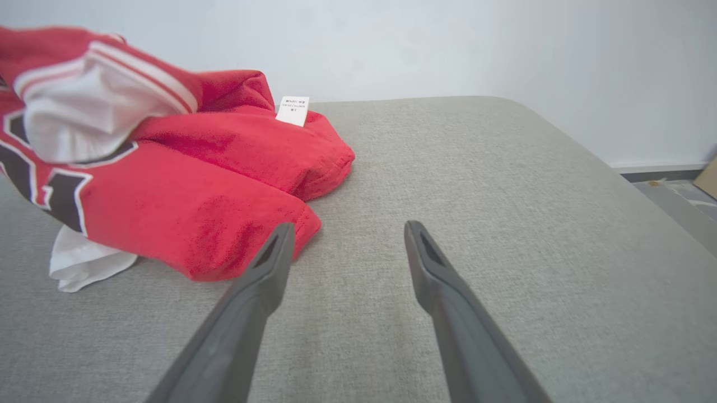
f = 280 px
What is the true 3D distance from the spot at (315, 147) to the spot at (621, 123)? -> 84.4 centimeters
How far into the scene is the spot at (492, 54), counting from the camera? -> 55.2 centimeters
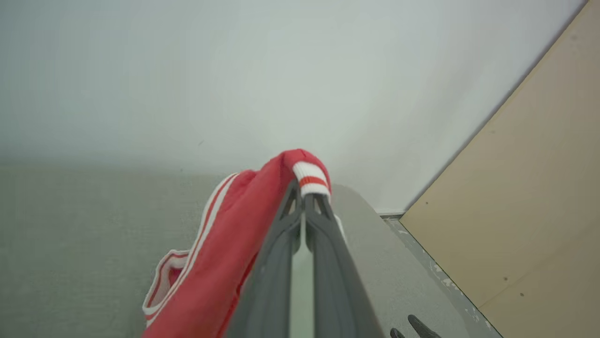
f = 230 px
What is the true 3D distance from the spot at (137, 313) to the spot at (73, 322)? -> 5.5 centimeters
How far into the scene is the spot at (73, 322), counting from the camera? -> 20.7 centimeters
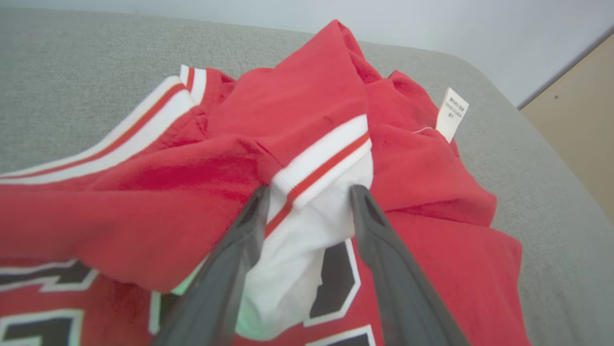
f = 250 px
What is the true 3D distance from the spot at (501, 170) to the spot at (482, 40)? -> 54.6 centimeters
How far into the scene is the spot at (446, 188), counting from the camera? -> 14.3 centimeters
